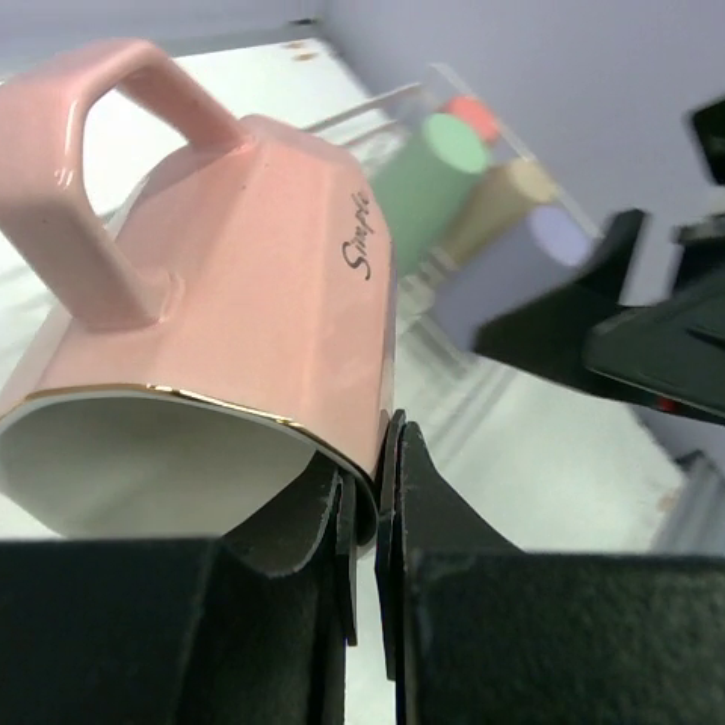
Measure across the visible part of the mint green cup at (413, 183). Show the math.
Actual size ≈ 6.8 cm
Opposite edges: (388, 162), (453, 216)
Size in the image = √((453 - 388)² + (216 - 162)²) = 85 px
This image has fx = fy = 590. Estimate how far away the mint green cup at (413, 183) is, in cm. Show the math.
Depth = focal length × actual size / size in the image = 590 × 6.8 / 85 = 47.2 cm
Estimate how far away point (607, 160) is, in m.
0.640
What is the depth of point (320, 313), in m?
0.117
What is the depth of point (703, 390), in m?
0.199
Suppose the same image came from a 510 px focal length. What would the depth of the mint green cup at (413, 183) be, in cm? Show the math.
Depth = focal length × actual size / size in the image = 510 × 6.8 / 85 = 40.8 cm
